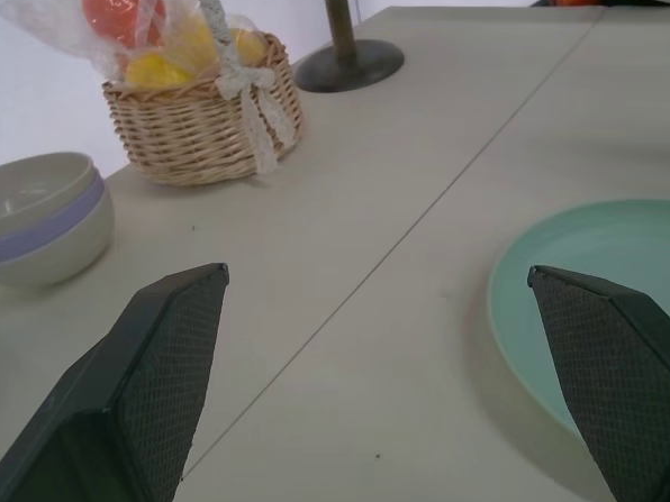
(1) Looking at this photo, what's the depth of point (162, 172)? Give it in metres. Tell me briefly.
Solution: Somewhere near 0.468 m.
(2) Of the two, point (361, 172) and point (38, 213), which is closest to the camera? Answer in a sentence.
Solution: It looks like point (38, 213) is nearer.
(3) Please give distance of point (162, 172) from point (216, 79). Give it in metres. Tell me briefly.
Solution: Around 0.124 m.
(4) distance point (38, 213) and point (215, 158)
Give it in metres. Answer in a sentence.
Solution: They're about 0.163 m apart.
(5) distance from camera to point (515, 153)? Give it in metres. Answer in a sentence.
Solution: I'd say 0.403 m.
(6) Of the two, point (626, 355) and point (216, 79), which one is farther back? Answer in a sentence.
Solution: Point (216, 79), it's more distant.
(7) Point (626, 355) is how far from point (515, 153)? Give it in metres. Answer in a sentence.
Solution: My estimate is 0.369 m.
